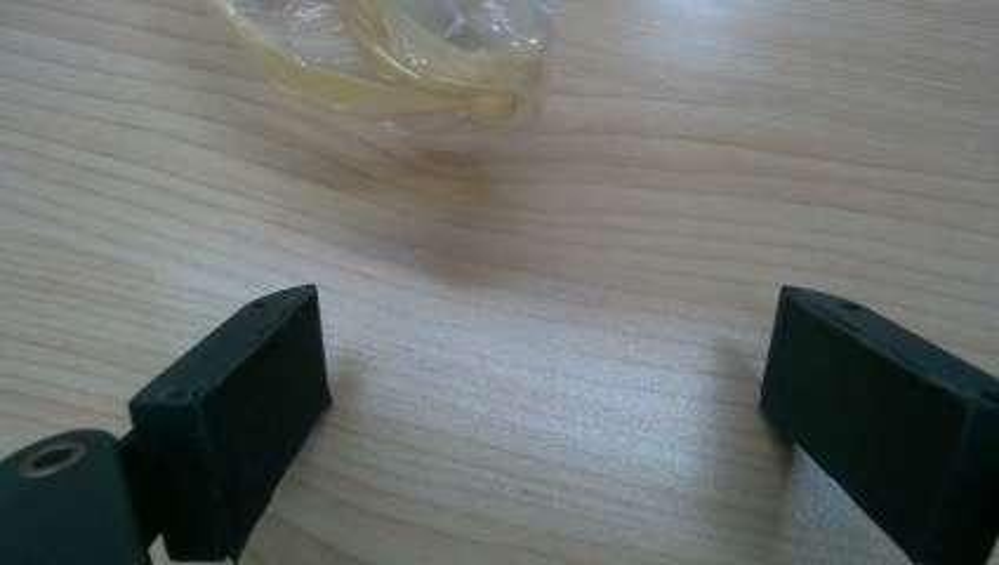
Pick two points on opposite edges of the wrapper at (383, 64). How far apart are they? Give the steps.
Actual span ≈ 7.8 cm
Opposite edges: (260, 64), (547, 64)
Apparent span = 547 - 260 = 287 px
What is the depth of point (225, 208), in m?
0.12
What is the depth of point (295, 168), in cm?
12.7
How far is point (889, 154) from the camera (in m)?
0.13
